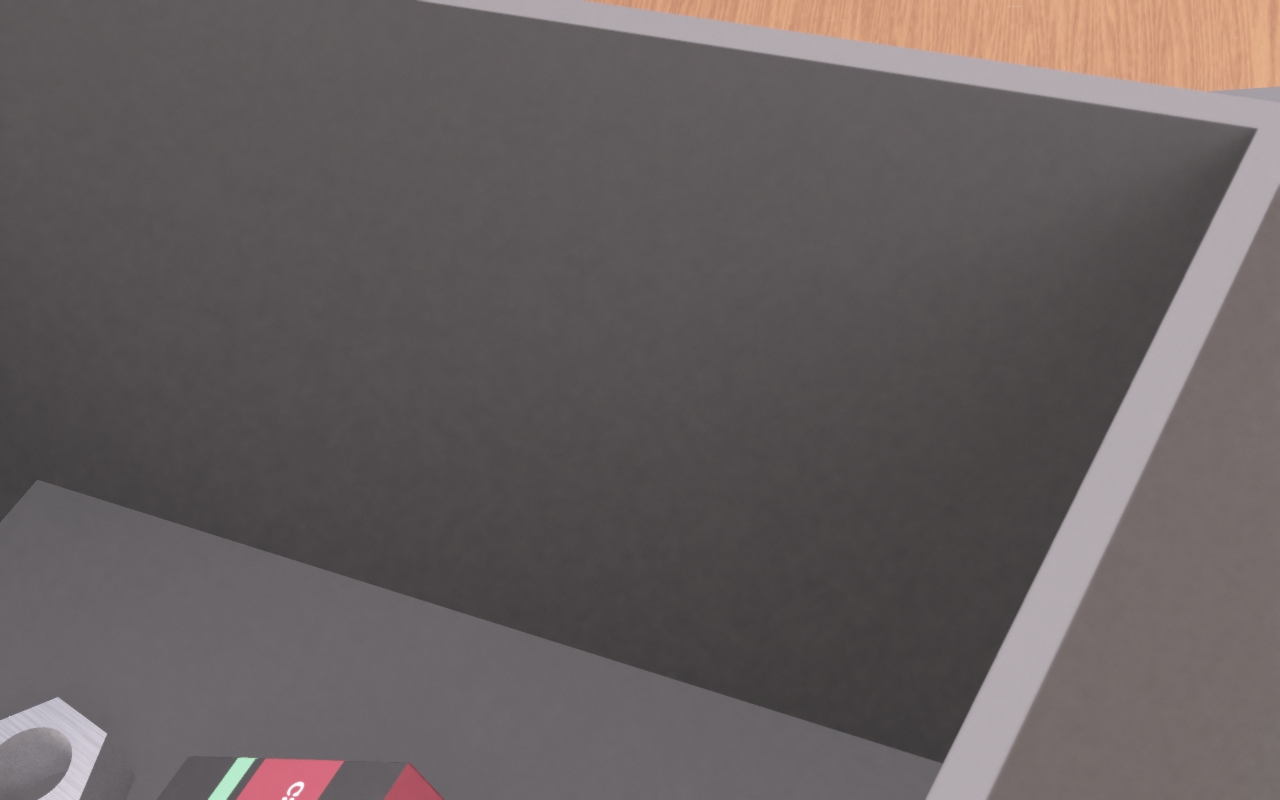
For this image, is the surface at (908, 336) less than 1 metre away from the camera? Write 1 for yes and 0 for no. Answer: 1
Could you estimate how far the surface at (404, 383) is from the camera? Use m. Leave out the unit. Answer: 0.520
How far back from the lens is the surface at (925, 792)? Use m. Leave out the unit. Answer: 0.522
What's the camera depth reading for the surface at (340, 550)? Use m. Leave out the unit. Answer: 0.603
